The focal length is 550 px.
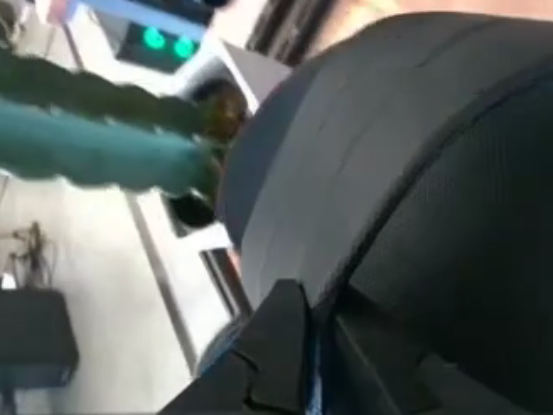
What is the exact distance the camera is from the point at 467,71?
8.8 cm

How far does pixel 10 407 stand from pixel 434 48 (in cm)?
360.4

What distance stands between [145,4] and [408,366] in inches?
62.44

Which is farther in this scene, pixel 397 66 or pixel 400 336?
pixel 397 66

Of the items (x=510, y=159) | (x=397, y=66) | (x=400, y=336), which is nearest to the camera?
(x=400, y=336)

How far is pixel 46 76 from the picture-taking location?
28.3cm

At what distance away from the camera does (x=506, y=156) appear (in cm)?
14.0

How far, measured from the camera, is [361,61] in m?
0.117

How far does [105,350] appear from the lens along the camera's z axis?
9.156ft

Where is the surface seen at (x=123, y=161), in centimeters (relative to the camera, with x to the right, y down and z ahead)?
(-8.8, -2.7, 31.3)

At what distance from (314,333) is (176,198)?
31.2cm

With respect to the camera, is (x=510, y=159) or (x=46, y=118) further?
(x=46, y=118)

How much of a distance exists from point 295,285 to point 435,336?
59mm

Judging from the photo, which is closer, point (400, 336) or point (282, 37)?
point (400, 336)

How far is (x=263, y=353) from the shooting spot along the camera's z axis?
0.236 ft

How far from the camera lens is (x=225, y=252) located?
557 millimetres

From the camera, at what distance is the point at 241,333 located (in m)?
0.080

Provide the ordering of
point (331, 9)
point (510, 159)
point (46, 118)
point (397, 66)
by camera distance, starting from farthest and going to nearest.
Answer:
1. point (331, 9)
2. point (46, 118)
3. point (510, 159)
4. point (397, 66)

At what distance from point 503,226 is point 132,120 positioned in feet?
0.732

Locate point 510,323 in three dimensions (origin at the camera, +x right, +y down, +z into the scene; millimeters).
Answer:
(60, 30, 140)

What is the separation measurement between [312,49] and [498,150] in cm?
38.4

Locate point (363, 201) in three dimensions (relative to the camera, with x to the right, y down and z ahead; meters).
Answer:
(0.015, -0.001, 0.093)

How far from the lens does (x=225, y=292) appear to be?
53.2 centimetres
